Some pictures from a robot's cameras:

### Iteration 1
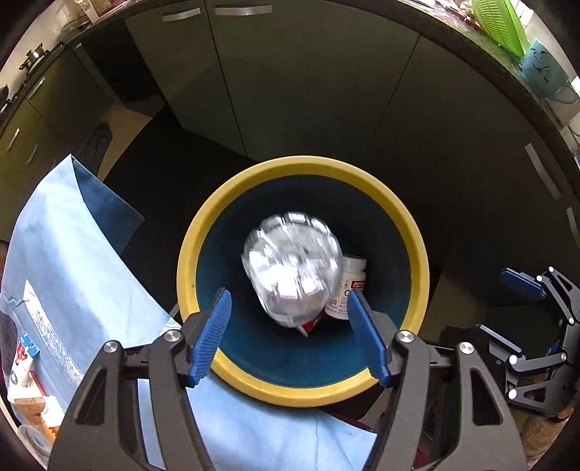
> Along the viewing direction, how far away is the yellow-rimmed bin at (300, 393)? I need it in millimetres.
158 mm
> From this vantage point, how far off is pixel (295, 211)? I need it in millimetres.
249 mm
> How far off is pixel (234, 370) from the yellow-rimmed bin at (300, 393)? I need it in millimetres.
61 mm
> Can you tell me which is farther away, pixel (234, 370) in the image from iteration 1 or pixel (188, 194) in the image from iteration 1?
Pixel (188, 194) in the image from iteration 1

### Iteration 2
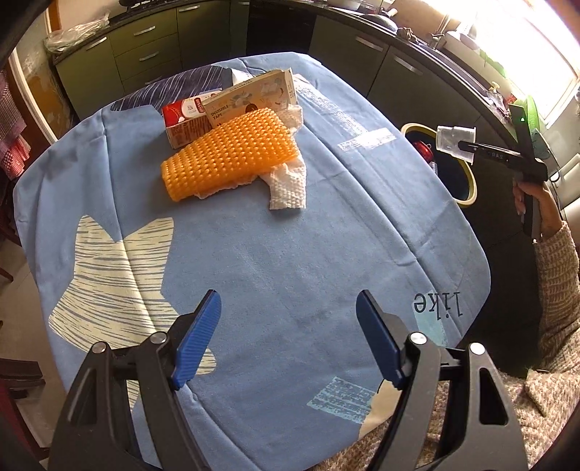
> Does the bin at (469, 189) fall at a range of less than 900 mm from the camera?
Yes
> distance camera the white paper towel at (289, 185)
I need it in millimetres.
221 mm
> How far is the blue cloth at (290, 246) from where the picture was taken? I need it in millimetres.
209 mm
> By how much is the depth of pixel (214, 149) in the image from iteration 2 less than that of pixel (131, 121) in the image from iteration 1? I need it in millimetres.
808 mm
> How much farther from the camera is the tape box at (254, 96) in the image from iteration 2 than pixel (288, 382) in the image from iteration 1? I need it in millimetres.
43 mm
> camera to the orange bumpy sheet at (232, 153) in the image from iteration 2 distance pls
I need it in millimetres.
204 mm
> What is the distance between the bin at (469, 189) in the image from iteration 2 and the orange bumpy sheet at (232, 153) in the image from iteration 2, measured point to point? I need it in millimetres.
515 mm
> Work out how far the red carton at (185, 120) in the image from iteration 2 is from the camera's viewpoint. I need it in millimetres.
211 mm
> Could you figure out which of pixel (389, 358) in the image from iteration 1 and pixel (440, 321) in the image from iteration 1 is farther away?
Pixel (440, 321) in the image from iteration 1
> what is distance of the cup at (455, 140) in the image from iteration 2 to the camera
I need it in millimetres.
301 mm
